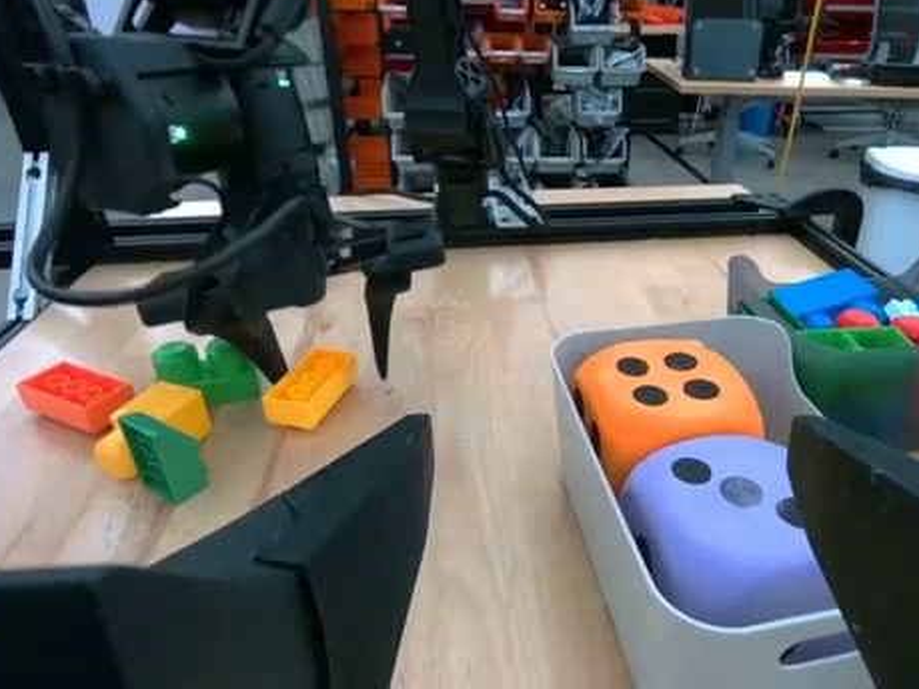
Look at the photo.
Question: Suppose a coordinate system puts the orange brick near (73, 395) at a lower x than the purple die near (707, 505). Toward which image side, right or left, does x increase?
Answer: right

Question: To widen the gap between the green brick near (165, 449) and the orange die near (663, 395) by moving only the orange die near (663, 395), should it be shoved left or right in the image?
Answer: right

Question: Which way, right or left, would the green brick near (165, 449) travel in the picture if someone kicked it straight away from the purple die near (707, 505)?
Answer: left

Question: As the camera sees it, on which side, left or right, is the orange die near (663, 395) free to be touched without a sideways swipe also catching the orange brick near (73, 395)?
Answer: right

Question: If the purple die near (707, 505) is ranked as less distant from the camera than the orange brick near (73, 395), is that ranking correct or wrong?
Answer: correct

